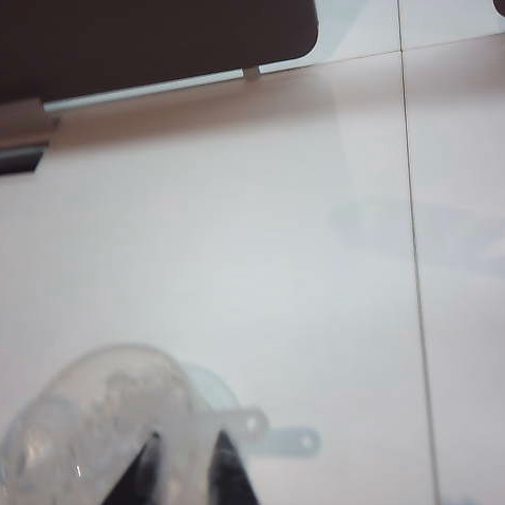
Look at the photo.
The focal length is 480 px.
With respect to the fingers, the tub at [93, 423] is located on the left.
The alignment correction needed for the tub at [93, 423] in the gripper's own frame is 0.115 meters to the left and 0.250 meters down.
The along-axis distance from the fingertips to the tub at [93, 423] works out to 0.204 meters.
